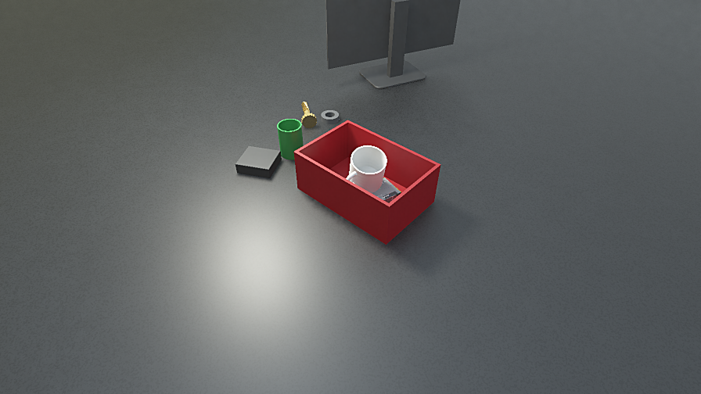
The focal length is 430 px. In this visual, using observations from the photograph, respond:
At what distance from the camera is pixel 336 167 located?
1.21 m

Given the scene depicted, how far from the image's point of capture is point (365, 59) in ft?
5.08

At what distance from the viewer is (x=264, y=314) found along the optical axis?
2.799 feet

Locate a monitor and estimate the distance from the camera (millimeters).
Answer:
[387,35], 1526 millimeters

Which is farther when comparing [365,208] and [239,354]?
[365,208]

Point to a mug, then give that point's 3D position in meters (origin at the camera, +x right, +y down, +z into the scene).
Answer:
[369, 164], at (0.050, -0.084, 1.114)

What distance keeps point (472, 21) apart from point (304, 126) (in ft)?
3.99

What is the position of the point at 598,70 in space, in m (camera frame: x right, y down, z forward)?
(0.975, -0.496, 1.684)

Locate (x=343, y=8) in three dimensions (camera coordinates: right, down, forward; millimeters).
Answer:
(-24, -614, 1393)

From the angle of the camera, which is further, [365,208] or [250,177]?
[250,177]

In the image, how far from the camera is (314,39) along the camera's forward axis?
190.9cm

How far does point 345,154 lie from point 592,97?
3.122ft

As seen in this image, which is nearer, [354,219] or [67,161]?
[354,219]

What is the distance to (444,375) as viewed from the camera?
761 mm

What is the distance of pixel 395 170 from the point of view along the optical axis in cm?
113.4

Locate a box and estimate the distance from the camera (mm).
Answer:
(258, 162), 1177 mm

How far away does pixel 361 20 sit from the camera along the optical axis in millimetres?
1447

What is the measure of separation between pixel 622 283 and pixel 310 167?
73.5 cm

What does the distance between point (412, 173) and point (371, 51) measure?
644 millimetres

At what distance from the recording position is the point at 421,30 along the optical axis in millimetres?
1573
